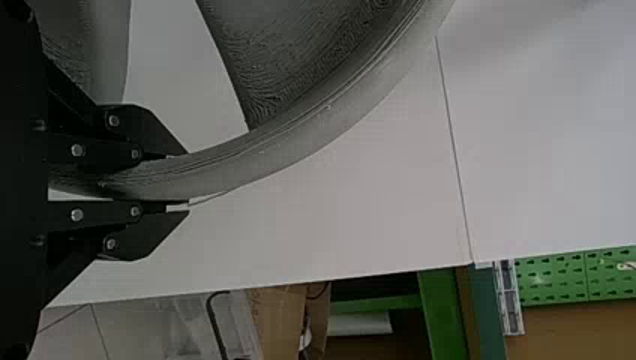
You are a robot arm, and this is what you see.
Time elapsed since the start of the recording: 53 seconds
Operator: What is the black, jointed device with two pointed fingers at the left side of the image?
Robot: It is a robotic gripper.
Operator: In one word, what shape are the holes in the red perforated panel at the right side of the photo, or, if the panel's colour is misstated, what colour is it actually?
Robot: Green
Operator: Estimate the camera's range to the gray wheel at column 300, row 147. (Unit: cm)
Robot: about 11.0 cm
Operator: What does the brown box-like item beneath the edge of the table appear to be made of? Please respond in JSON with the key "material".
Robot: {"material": "cardboard"}
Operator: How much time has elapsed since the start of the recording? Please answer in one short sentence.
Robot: The elapsed time since the start of the recording is 53 seconds.
Operator: How far does point column 504, row 264 lie from the point of view of this shot? (Unit: cm)
Robot: about 108.5 cm
